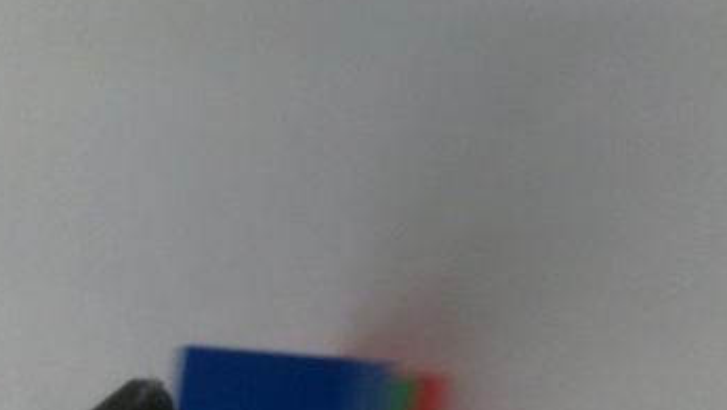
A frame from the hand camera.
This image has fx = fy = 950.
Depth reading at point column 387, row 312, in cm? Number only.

39.1

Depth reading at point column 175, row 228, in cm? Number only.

41.4

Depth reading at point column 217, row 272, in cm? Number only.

40.7

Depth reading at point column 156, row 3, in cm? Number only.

43.8

